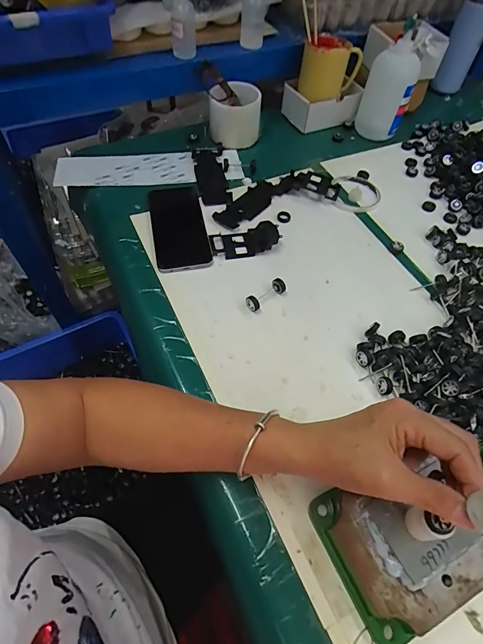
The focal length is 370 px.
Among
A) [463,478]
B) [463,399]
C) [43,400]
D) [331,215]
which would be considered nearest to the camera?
[463,478]

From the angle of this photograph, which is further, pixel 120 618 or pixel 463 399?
pixel 463 399

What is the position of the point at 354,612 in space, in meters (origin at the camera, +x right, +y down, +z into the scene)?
(0.092, 0.237, 0.300)

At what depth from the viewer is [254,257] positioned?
20.03 inches

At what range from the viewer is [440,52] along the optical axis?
2.143 feet

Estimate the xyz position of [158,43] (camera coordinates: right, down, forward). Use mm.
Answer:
(-134, -451, 596)

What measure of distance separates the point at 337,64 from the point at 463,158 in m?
0.263

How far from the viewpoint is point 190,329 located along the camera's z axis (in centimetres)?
43.3

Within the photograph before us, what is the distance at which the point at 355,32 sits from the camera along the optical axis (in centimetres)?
68.9

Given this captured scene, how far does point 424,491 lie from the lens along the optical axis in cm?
23.7

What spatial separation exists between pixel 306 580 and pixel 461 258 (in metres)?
0.441

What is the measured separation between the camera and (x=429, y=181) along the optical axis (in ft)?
2.048

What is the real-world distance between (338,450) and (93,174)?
0.547 meters

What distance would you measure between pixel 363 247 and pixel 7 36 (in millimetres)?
570

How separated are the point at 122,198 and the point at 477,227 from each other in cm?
54.9

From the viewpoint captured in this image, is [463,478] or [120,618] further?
[120,618]

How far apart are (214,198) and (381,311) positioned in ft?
0.981

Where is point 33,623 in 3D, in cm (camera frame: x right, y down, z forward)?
(-11.1, 16.0, 19.6)

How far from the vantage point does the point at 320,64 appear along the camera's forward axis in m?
0.617

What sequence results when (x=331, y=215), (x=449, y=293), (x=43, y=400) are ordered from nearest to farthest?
(x=43, y=400) → (x=449, y=293) → (x=331, y=215)

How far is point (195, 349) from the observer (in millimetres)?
425

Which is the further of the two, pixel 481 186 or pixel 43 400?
pixel 481 186

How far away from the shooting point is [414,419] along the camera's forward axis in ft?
0.834
